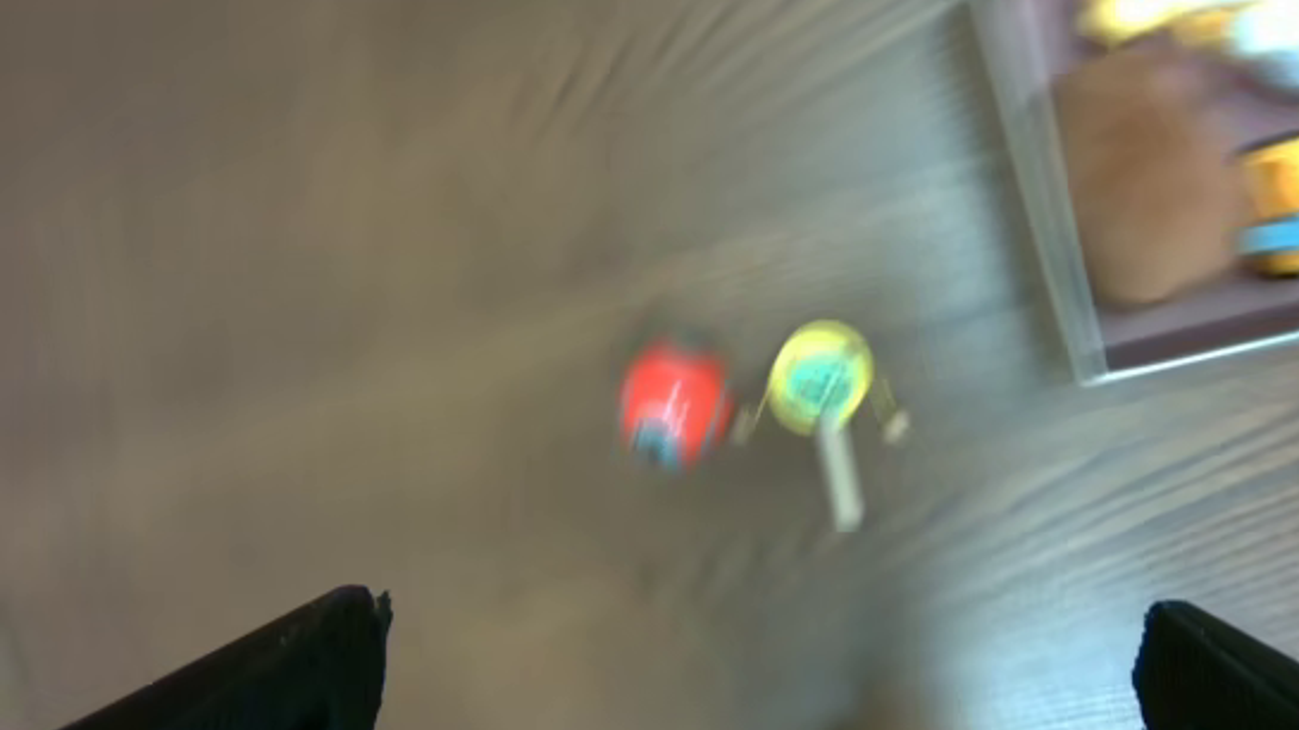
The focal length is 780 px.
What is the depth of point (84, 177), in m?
0.490
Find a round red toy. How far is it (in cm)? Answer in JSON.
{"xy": [675, 397], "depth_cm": 37.2}
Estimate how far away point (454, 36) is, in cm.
43.8
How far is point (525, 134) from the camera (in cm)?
43.4
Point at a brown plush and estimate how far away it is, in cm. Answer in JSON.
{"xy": [1157, 182], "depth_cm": 29.9}
